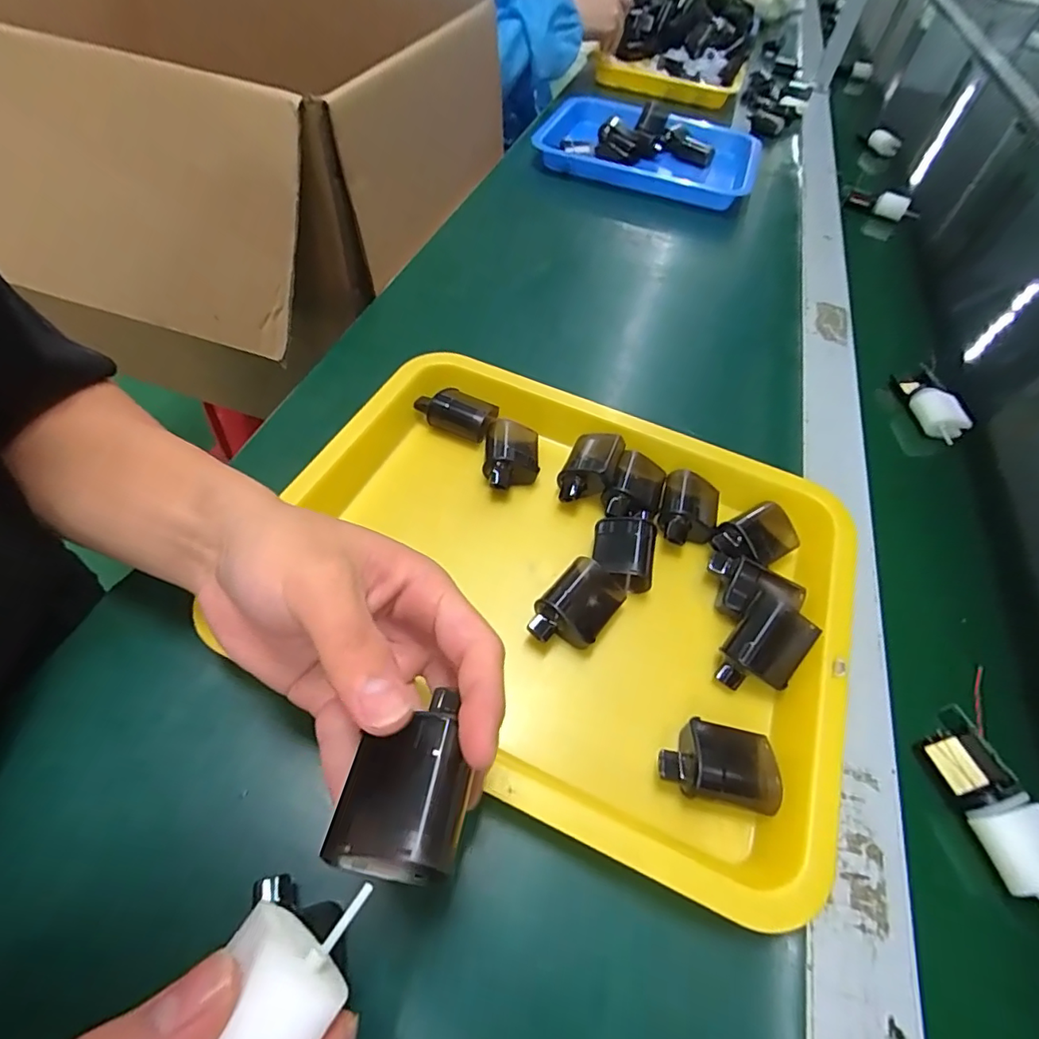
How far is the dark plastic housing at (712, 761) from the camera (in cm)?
26.5
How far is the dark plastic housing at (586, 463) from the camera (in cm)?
36.3
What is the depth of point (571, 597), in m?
0.290
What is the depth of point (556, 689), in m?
0.303
